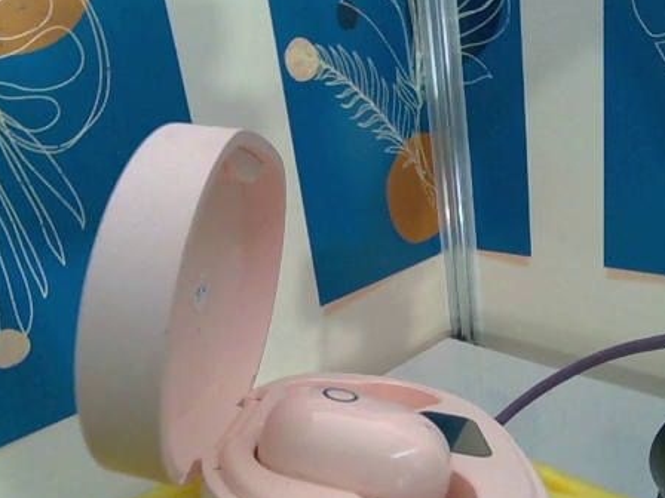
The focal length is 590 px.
the surface at (186,95) further from lens than the surface at (397,181)
no
Between the surface at (103,31) and the surface at (474,228), how far is it?
582 mm
How far is the surface at (31,221) from where the picture was taken?
546 mm
Distance from camera to the surface at (103,31): does it exceed 400 mm?
yes
Please give distance of the surface at (420,9) from the surface at (31,221).
582 mm
